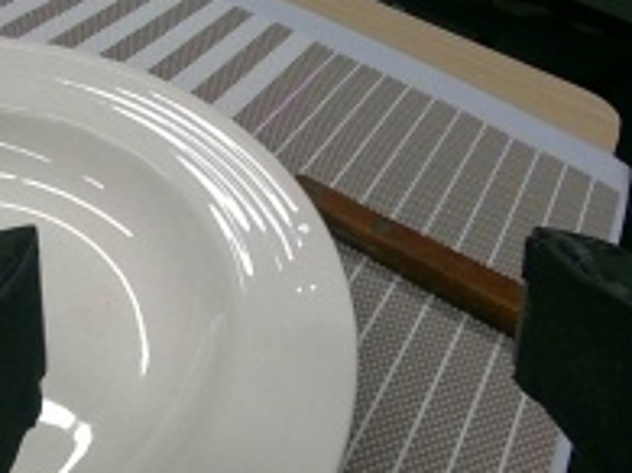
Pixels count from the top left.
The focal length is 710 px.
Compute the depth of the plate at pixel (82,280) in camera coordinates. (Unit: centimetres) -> Roughly 19.7 cm.
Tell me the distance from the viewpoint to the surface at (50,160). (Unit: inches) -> Roughly 8.5 in.
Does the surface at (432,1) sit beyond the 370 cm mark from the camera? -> No.
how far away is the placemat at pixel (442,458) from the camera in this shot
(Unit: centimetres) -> Roughly 20.4 cm.
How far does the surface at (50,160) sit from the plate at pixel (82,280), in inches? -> Roughly 1.8 in.
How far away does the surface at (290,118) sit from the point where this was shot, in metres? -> Roughly 0.297 m.
